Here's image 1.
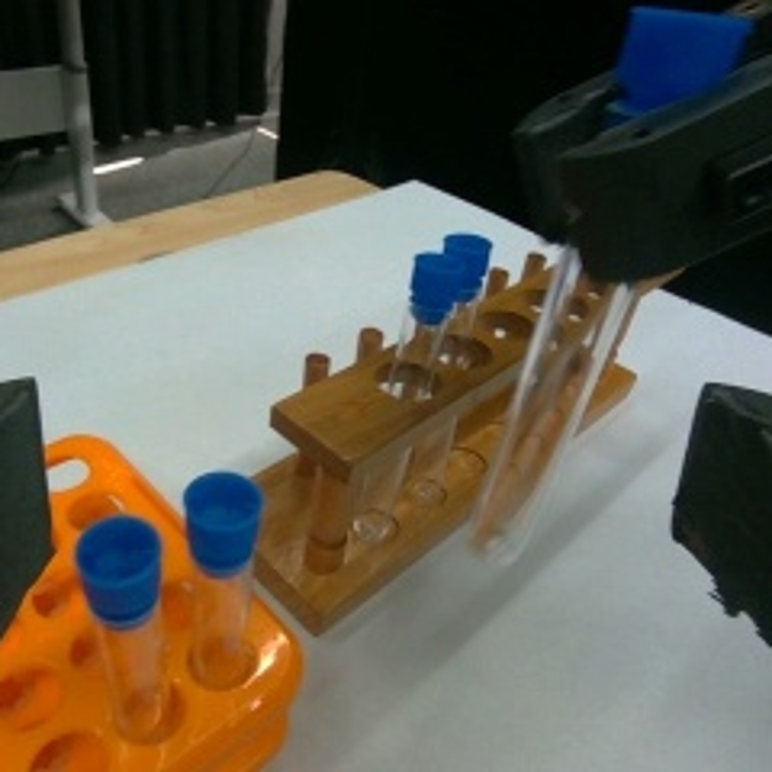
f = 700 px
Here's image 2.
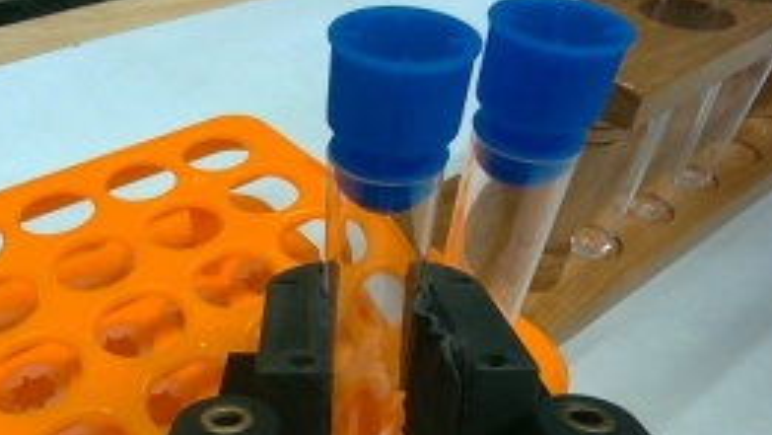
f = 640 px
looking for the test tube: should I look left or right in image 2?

right

